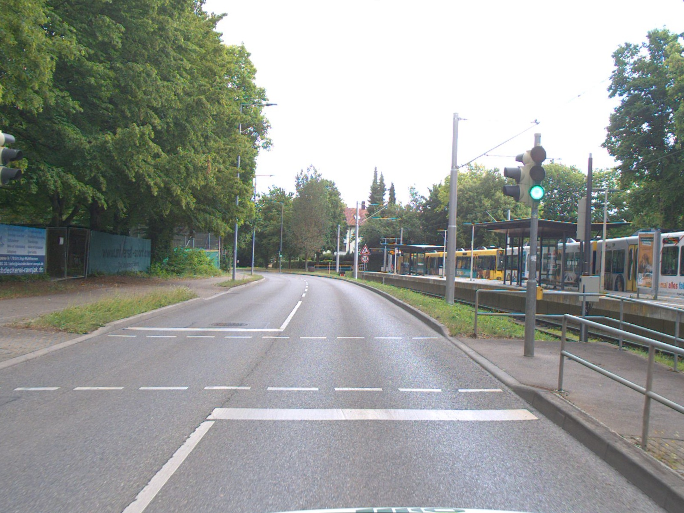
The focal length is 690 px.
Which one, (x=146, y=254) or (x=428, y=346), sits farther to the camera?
(x=146, y=254)

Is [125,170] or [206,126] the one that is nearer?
[125,170]

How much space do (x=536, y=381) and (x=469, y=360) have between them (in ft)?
6.97

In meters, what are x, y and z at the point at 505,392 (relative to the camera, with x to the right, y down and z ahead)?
(1.95, 1.54, 8.14)

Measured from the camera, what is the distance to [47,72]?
14.1 meters

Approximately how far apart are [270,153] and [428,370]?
37.8 m

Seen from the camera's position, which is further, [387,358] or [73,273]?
[73,273]

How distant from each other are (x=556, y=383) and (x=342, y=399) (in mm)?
2895

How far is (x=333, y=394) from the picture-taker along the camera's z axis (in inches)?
314

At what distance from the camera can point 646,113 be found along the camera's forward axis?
40.8 m

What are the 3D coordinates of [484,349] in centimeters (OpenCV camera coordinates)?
(241, 150, 1157)

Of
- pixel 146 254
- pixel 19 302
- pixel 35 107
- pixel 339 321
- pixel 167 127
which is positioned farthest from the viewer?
pixel 146 254

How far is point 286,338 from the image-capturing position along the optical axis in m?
13.4

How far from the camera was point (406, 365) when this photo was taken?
10191 mm

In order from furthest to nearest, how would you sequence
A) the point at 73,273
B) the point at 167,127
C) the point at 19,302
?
the point at 73,273
the point at 167,127
the point at 19,302

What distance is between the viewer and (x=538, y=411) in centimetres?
708

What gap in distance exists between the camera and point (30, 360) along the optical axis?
33.9 feet

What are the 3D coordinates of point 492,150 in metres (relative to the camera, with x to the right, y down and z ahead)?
(5.66, -3.80, 25.67)

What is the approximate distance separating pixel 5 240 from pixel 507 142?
17.7 m

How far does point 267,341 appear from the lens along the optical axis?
12942mm

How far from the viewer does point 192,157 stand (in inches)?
846

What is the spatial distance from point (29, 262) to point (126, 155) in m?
7.74

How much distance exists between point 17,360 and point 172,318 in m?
7.42
